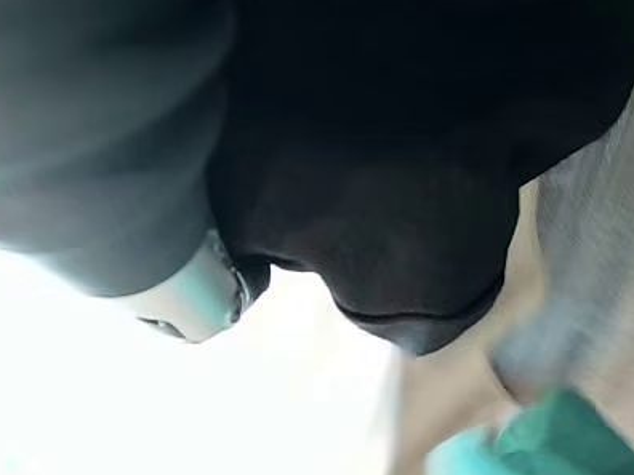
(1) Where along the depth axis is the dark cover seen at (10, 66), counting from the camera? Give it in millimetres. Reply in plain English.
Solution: The estimated depth of the dark cover seen at (10, 66) from the camera is 63 millimetres.
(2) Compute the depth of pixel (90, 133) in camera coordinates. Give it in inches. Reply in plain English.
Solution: Along the camera's viewing axis, pixel (90, 133) is 2.8 inches out.
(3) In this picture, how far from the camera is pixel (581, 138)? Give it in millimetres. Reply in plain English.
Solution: In camera coordinates, pixel (581, 138) has a depth of 157 millimetres.
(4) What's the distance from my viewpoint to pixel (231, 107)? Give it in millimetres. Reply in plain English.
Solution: From the lens, pixel (231, 107) is about 100 millimetres away.
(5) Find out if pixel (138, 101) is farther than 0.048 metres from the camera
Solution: yes
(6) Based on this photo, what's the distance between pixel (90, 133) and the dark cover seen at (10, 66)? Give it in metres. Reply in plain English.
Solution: Between pixel (90, 133) and the dark cover seen at (10, 66), the distance is 0.013 metres.
